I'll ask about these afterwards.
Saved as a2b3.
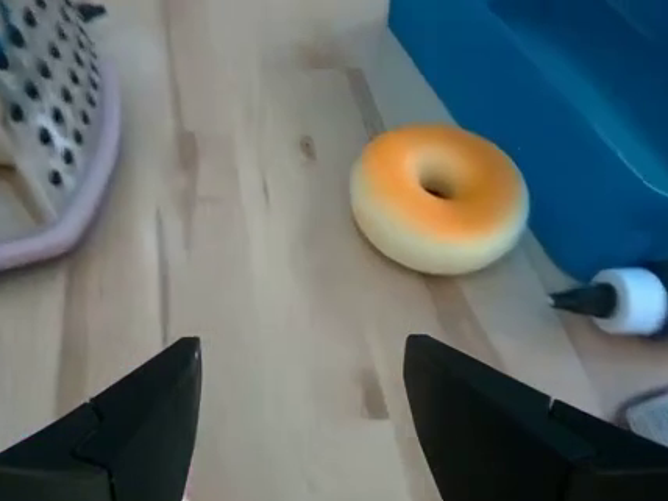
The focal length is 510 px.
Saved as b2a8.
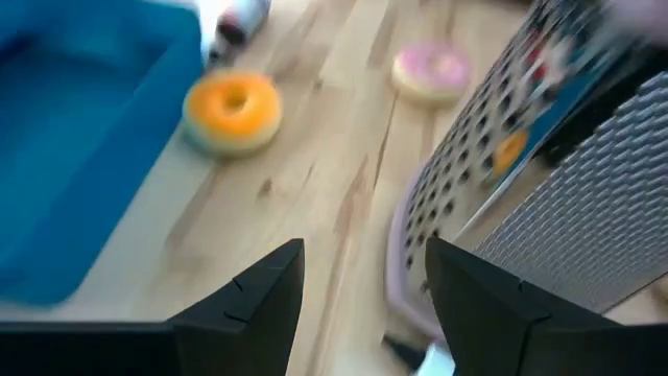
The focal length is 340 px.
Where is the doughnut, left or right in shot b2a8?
Left.

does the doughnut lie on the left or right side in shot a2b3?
Right.

